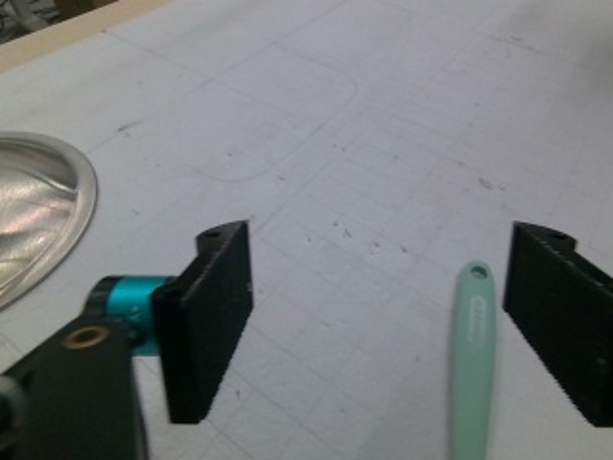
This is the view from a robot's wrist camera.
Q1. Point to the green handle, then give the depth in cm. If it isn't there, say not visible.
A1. [474, 353], 17 centimetres

